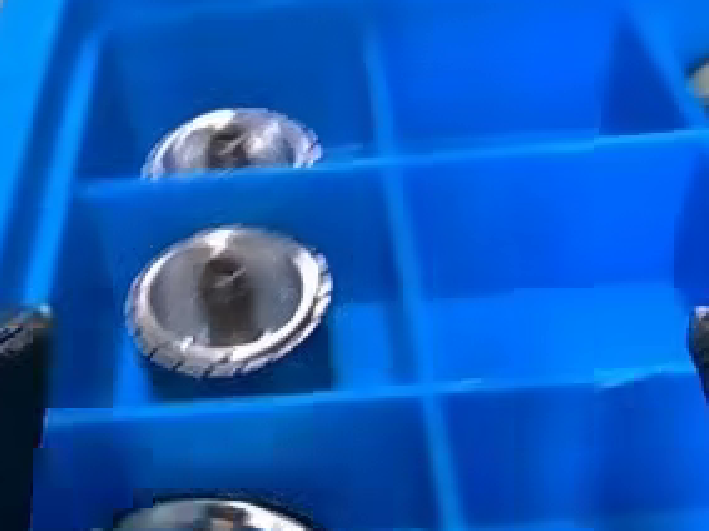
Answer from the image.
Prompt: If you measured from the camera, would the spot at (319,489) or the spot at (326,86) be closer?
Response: Should be the spot at (319,489).

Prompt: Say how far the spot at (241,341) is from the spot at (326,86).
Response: About 6.7 centimeters.

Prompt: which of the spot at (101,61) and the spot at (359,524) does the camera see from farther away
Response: That's the spot at (101,61).

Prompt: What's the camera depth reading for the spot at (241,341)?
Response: The spot at (241,341) sits about 15.6 centimeters away.

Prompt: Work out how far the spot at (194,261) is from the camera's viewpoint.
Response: Looks like 16.1 centimeters.

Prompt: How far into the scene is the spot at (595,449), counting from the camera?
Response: Close to 14.4 centimeters.

